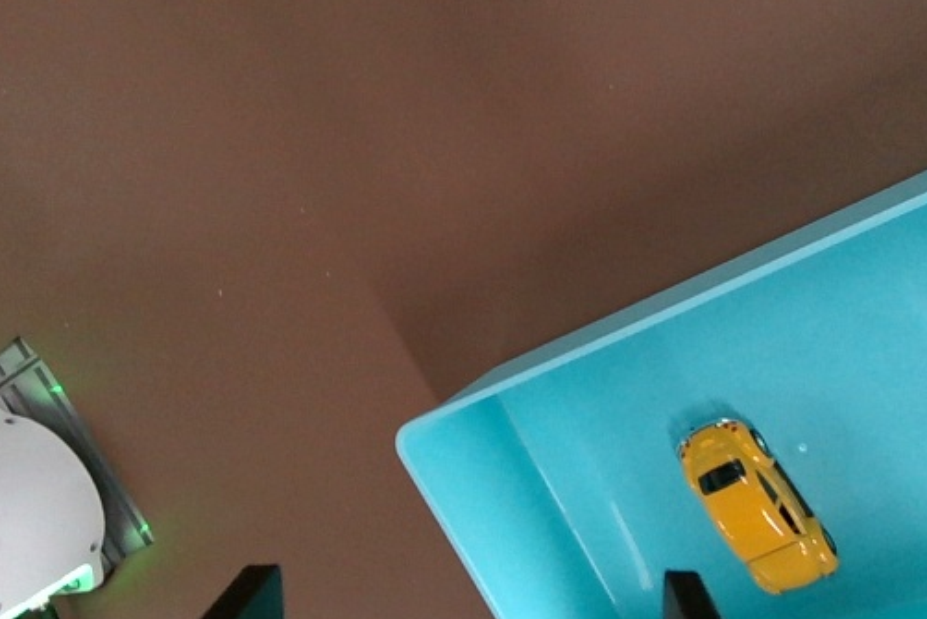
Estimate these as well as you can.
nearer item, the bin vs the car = The car.
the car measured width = 4.7 centimeters.
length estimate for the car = 10.2 centimeters.
